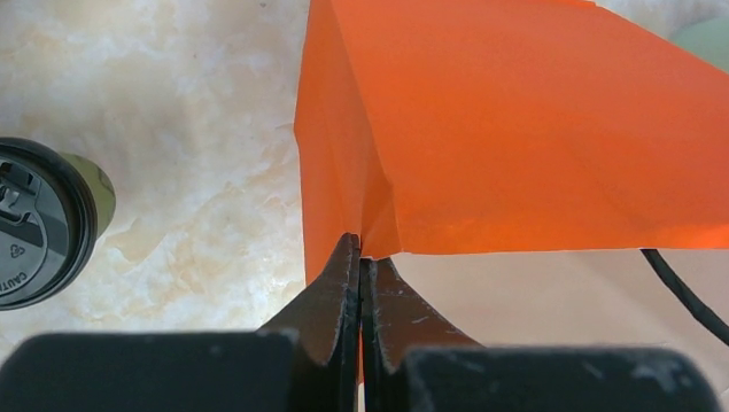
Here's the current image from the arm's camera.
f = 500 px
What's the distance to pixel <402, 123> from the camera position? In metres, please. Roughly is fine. Roughly 0.15 metres.
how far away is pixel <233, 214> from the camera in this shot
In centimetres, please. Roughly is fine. It's roughly 38 centimetres from the lens.
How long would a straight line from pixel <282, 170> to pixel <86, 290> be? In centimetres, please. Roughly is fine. Roughly 17 centimetres.
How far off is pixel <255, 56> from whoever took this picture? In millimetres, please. Pixel <255, 56> sits about 369 millimetres away.
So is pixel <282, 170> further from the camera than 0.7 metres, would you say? No
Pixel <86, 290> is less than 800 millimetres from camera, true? Yes
